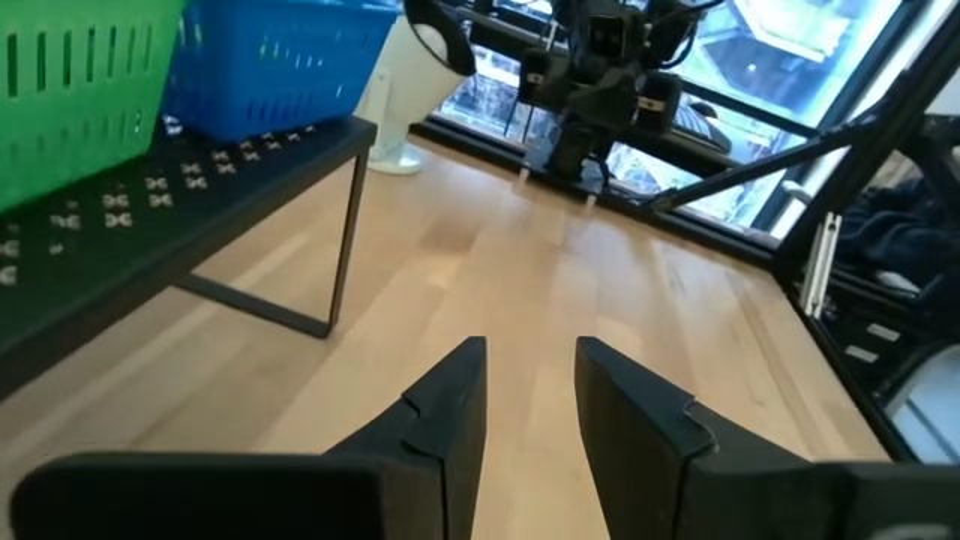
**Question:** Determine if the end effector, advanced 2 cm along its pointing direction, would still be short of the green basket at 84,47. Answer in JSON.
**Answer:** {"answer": true}

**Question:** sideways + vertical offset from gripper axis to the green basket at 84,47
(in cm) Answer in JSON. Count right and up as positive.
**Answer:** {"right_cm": -10.9, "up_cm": 6.8}

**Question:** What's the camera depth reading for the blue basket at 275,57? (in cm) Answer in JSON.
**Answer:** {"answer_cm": 18.1}

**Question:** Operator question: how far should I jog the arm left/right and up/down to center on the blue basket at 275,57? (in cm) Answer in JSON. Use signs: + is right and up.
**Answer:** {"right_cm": -8.9, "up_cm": 7.0}

